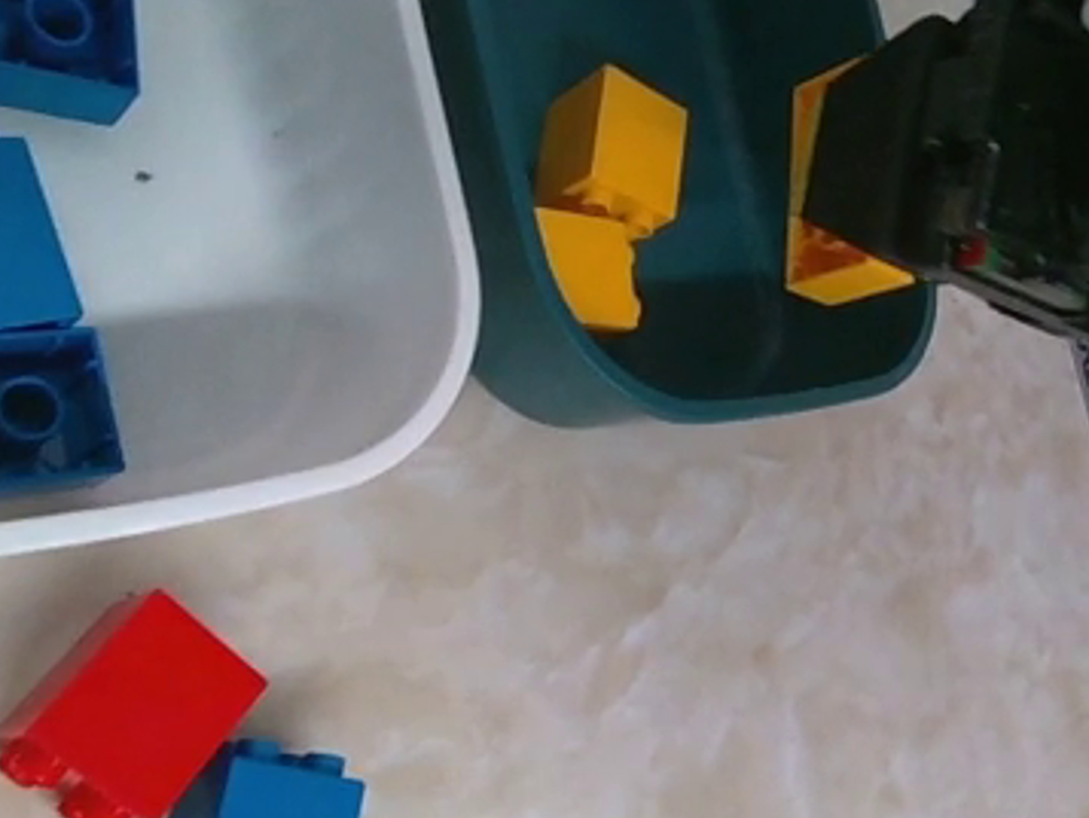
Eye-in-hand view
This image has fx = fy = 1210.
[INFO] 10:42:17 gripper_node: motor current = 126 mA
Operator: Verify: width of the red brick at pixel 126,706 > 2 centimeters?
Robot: yes
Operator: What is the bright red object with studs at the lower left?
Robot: It is a red toy building brick.
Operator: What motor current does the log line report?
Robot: 126 mA
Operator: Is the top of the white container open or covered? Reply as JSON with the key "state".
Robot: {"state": "open"}
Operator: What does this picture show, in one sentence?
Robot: A black gripper holds a yellow toy brick over a dark teal bin with yellow bricks in it, beside a white bin of blue bricks, with a red brick and a blue brick lying on a pale mottled surface.
